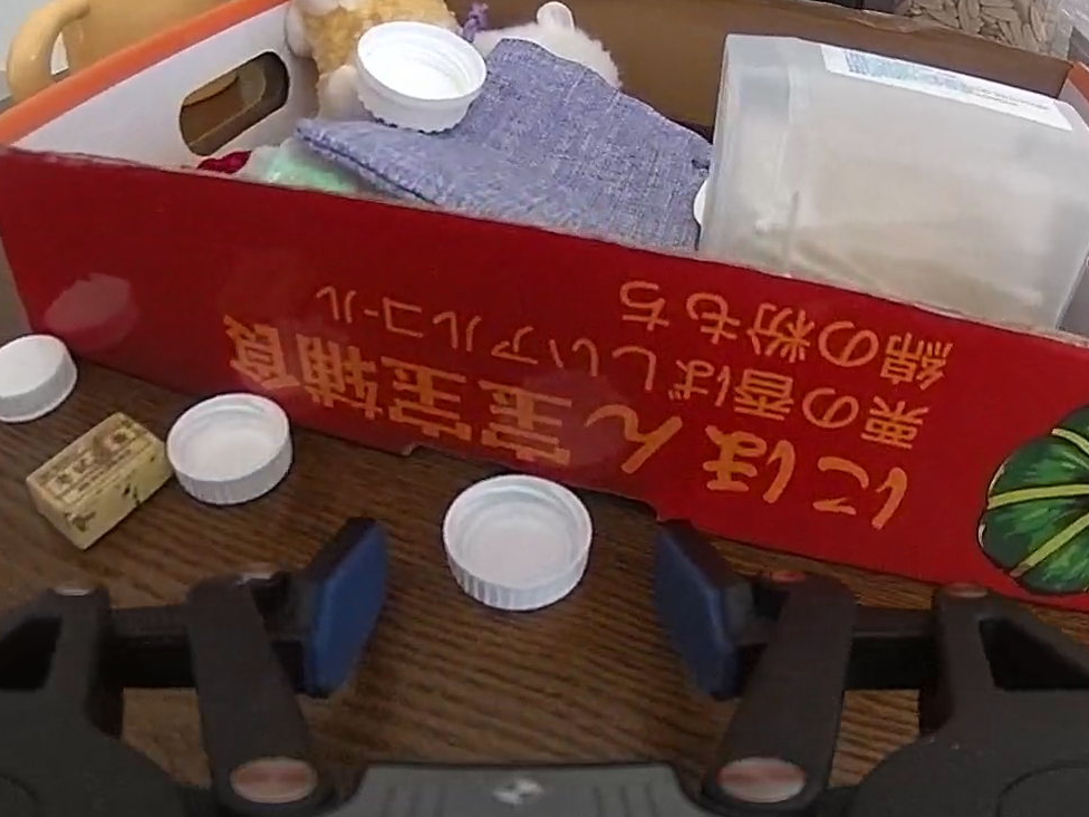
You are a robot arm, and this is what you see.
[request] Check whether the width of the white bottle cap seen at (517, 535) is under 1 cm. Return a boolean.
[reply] false
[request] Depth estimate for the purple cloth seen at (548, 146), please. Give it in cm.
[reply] 26.6 cm
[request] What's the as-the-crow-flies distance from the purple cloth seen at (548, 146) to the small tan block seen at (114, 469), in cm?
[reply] 16.6 cm
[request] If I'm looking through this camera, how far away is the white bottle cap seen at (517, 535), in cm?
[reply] 16.7 cm
